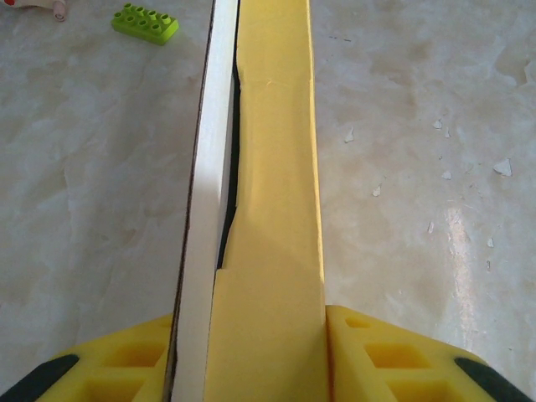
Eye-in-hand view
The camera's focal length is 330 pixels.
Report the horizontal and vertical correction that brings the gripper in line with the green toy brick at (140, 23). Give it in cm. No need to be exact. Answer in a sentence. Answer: The offset is 13 cm left and 9 cm up.
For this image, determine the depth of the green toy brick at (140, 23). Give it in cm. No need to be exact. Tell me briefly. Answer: Roughly 33 cm.
